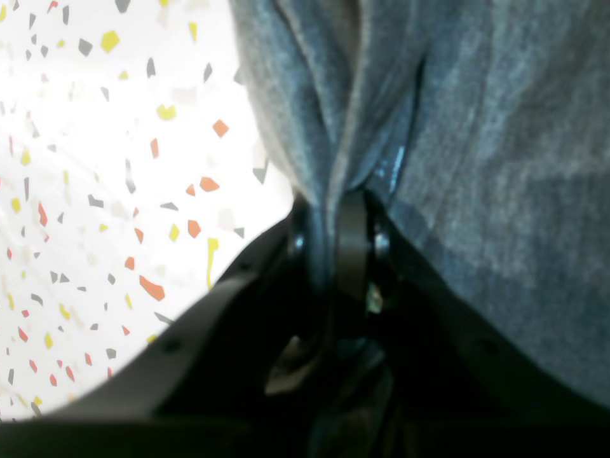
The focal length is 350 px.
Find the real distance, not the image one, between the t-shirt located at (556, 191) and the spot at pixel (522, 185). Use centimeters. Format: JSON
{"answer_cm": 0.9}

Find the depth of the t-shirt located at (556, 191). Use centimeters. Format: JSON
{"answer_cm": 9.5}

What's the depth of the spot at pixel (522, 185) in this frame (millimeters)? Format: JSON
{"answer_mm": 100}

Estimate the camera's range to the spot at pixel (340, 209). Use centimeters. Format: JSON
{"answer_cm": 10.0}

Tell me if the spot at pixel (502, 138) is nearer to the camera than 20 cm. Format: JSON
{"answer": true}

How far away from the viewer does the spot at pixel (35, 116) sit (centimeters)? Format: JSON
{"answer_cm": 24.1}

